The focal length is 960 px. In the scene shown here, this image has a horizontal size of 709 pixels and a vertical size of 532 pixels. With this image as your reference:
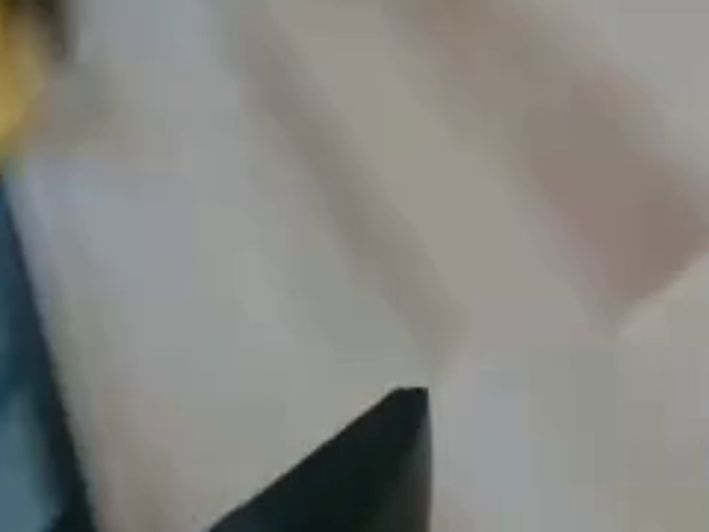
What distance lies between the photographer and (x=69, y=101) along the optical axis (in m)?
0.485

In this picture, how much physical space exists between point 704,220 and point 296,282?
148 millimetres

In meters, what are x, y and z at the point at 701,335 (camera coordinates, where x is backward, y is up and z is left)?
(-0.258, -0.019, -0.098)

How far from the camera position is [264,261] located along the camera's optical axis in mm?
365

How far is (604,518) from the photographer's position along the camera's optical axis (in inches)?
9.91

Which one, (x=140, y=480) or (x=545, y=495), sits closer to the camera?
(x=545, y=495)

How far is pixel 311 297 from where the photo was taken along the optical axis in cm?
34.4

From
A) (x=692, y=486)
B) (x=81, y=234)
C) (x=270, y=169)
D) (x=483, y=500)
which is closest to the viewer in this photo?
(x=692, y=486)

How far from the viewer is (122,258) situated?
1.348 ft

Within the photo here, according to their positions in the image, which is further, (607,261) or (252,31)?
(252,31)

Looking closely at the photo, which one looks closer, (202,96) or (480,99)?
(480,99)

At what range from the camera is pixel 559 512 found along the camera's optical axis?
0.260 metres

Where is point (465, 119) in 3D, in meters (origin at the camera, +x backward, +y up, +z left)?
(-0.339, 0.052, -0.040)

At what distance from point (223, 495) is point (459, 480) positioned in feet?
0.294

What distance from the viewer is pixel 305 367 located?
0.332m

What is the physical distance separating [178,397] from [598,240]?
6.51 inches

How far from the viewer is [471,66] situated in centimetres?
34.8

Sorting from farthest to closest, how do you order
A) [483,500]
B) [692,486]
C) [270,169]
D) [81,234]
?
[81,234] > [270,169] > [483,500] > [692,486]

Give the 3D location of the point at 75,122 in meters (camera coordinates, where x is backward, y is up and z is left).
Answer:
(-0.474, 0.068, 0.130)

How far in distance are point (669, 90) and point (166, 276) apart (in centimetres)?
20.7

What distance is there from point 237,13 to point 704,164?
24.0 cm

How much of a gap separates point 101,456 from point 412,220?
0.147m

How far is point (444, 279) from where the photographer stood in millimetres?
315
